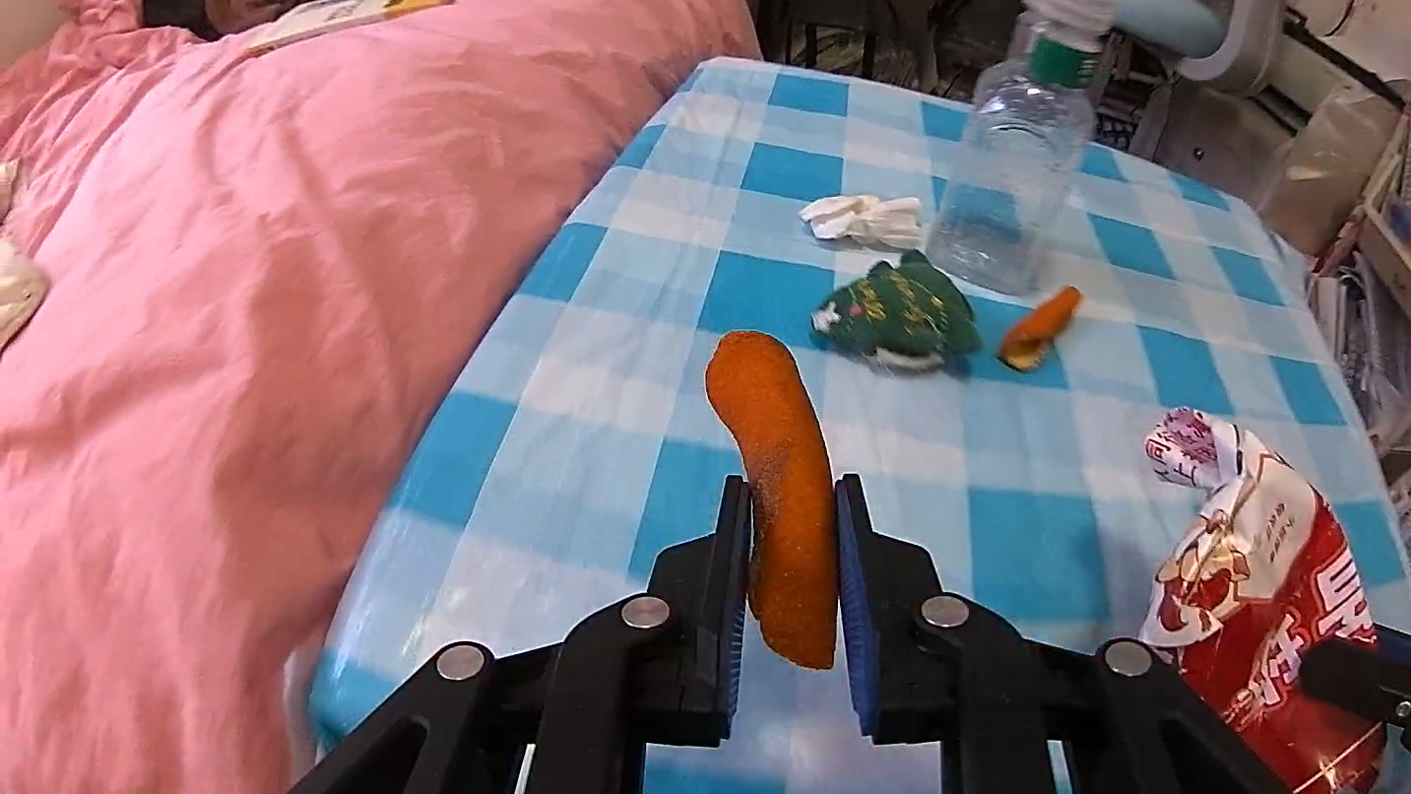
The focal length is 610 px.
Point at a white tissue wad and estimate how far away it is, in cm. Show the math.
Position in the image: (863, 220)
Opposite edges: (799, 218), (923, 226)
Size in pixels = √((923 − 799)² + (226 − 218)²) = 124 px
True size ≈ 6.5 cm
Distance from the camera = focal length × true size / size in pixels = 610 × 6.5 / 124 = 32.0 cm
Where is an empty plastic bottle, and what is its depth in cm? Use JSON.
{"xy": [1015, 165], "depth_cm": 24.9}
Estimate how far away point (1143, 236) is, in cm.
35.9
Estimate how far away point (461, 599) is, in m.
0.156
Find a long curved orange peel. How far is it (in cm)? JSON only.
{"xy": [764, 412], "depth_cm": 12.7}
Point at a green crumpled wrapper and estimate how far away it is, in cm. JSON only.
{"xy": [902, 318], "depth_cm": 24.2}
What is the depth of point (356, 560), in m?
0.158
